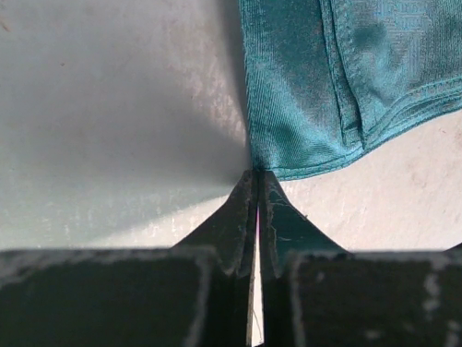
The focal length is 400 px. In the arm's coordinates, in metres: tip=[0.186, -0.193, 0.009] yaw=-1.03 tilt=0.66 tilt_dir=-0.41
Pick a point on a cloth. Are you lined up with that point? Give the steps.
Cloth: at (407, 3)
Where the gripper would land if lowered vertically: (254, 173)
Gap right in the image ≈ 0.070 m
Gap up in the image ≈ 0.056 m
Image right, in the arm's axes = (cos(yaw), sin(yaw)) = (cos(-1.03), sin(-1.03)) = (0.515, -0.857)
Image up, in the arm's axes = (-sin(yaw), cos(yaw)) = (0.857, 0.515)
Move = gap right * image right + gap up * image up = 0.070 * (0.515, -0.857) + 0.056 * (0.857, 0.515) = (0.084, -0.031) m
Target = tip + move = (0.186, -0.193) + (0.084, -0.031) = (0.270, -0.224) m
Distance to move = sqrt(0.084^2 + (-0.031)^2) = 0.090 m
Lined up (within 0.02 m)? 0.090 >= 0.02, so no
